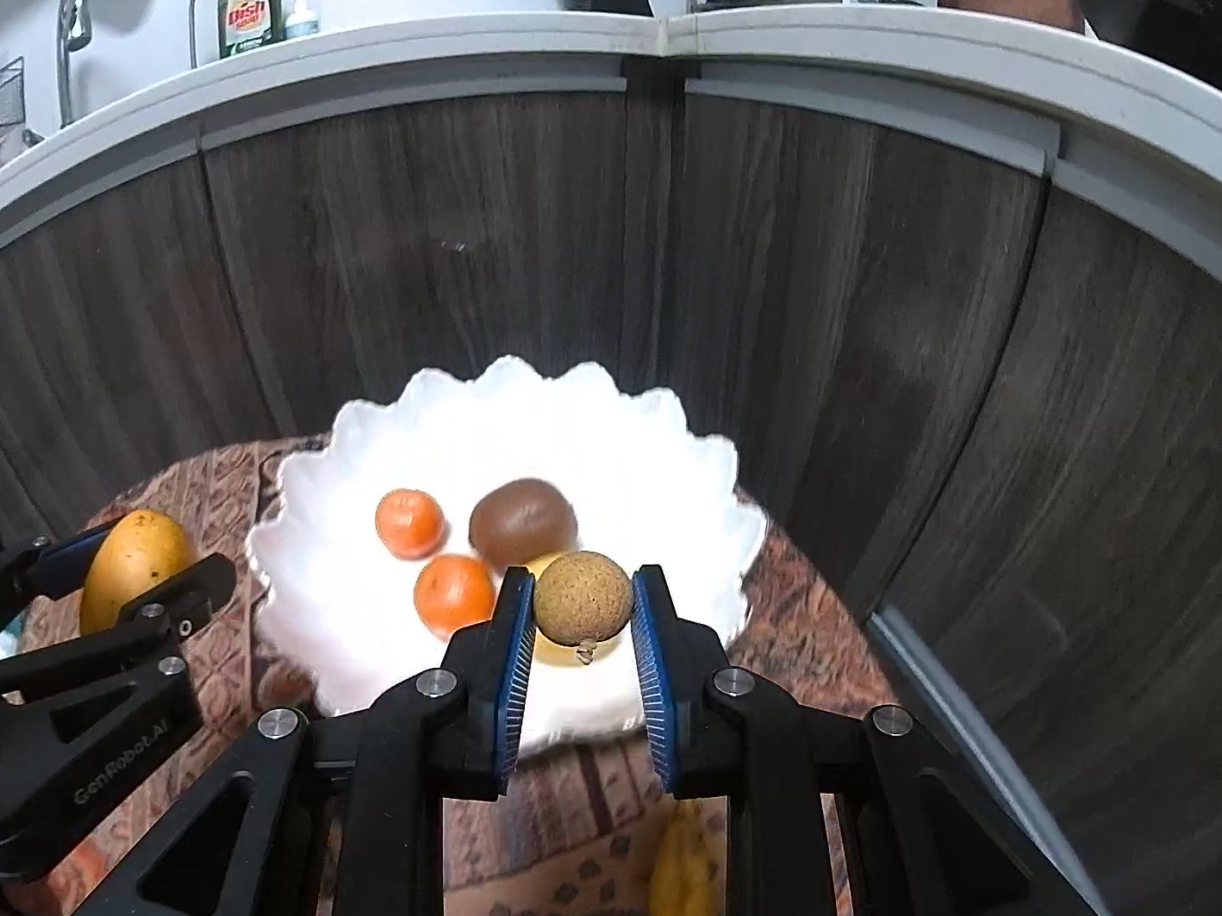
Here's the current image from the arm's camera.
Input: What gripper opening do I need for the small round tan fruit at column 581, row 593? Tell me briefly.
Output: Best guess: 0.023 m.
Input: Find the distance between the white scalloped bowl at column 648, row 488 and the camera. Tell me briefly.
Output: 0.343 m from the camera.
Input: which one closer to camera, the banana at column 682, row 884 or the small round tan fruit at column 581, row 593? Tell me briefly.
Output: That's the small round tan fruit.
